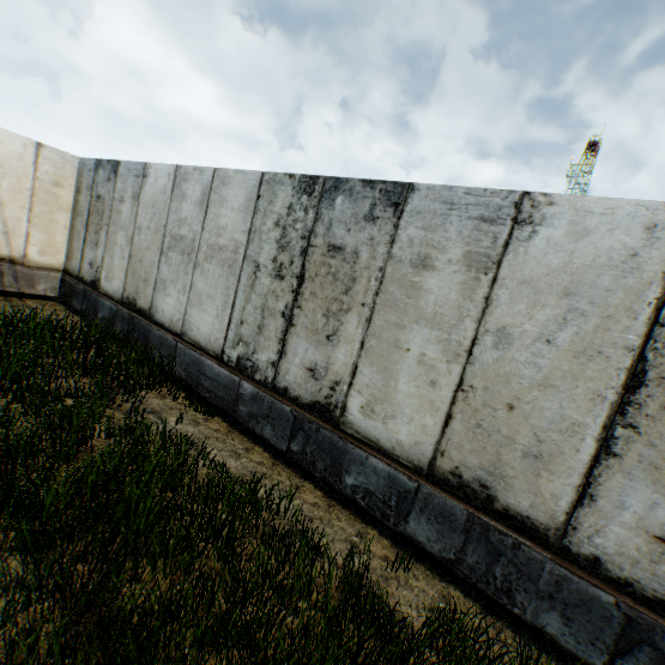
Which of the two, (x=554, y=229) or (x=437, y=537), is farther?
(x=437, y=537)

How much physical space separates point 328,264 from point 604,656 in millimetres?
4526

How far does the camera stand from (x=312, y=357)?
497cm

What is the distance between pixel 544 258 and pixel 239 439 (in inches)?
175

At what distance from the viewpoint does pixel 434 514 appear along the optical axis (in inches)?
151

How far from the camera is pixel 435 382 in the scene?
3958 millimetres

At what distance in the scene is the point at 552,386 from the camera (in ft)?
10.9

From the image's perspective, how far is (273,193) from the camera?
5578 millimetres

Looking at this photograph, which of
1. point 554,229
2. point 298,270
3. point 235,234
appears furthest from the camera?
point 235,234

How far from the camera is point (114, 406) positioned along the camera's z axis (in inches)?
215

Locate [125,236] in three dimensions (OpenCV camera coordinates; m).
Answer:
(-4.43, -2.03, 8.28)

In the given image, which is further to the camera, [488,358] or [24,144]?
[24,144]

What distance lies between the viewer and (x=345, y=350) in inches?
184

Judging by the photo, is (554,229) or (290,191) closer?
(554,229)

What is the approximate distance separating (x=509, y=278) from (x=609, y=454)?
1.68m

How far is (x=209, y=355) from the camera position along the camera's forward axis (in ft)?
20.7

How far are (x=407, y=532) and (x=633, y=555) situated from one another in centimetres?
192

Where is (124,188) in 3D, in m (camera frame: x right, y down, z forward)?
(-4.49, -3.09, 8.41)

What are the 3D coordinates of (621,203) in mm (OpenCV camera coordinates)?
(2314, -1031, 3138)

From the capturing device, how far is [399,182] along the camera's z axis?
4.36 metres

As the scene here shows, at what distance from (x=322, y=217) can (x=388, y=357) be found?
6.68 feet

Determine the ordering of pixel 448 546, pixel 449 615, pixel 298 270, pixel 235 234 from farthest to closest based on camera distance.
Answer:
1. pixel 235 234
2. pixel 298 270
3. pixel 448 546
4. pixel 449 615

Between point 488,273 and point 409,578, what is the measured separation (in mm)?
3062
